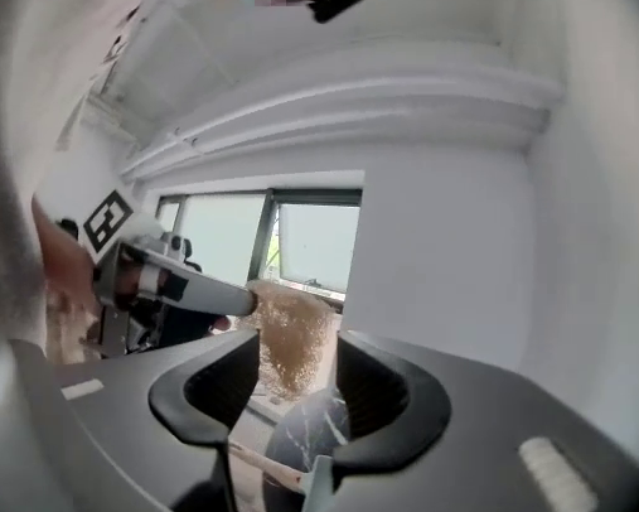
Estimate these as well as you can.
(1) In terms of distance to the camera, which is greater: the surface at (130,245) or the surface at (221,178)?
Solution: The surface at (221,178).
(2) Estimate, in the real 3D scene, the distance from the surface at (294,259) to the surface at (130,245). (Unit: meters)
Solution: ~1.62 m.
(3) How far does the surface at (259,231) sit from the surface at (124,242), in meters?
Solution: ~1.70 m.
